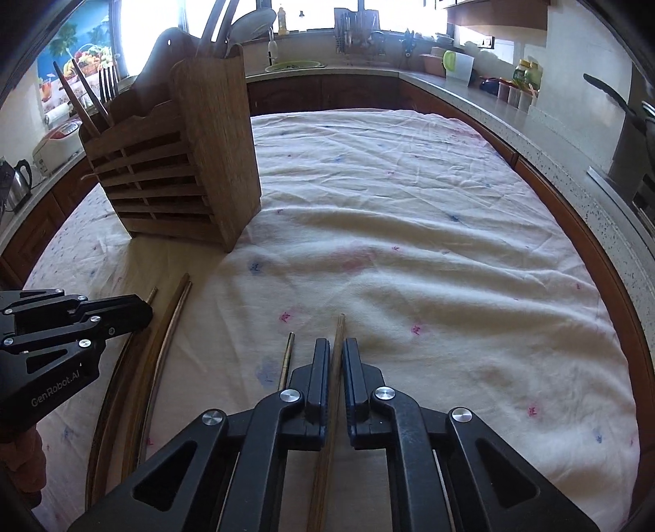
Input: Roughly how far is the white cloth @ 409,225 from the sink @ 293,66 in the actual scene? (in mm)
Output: The 3D distance between the white cloth @ 409,225 and the sink @ 293,66 comes to 1370 millimetres.
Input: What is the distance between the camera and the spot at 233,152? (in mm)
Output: Along the camera's viewing axis, the spot at 233,152 is 145 millimetres out.
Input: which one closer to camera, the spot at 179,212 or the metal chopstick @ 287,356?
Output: For the spot at 179,212 versus the metal chopstick @ 287,356, closer to the camera is the metal chopstick @ 287,356.
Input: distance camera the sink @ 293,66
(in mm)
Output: The sink @ 293,66 is at a depth of 962 millimetres.
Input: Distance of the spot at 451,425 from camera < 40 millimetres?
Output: no
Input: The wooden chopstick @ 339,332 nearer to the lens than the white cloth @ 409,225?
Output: yes
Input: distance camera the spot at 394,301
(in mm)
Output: Looking through the camera, the spot at 394,301 is about 145 millimetres away.
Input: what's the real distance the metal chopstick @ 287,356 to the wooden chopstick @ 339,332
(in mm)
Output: The metal chopstick @ 287,356 and the wooden chopstick @ 339,332 are 30 millimetres apart.
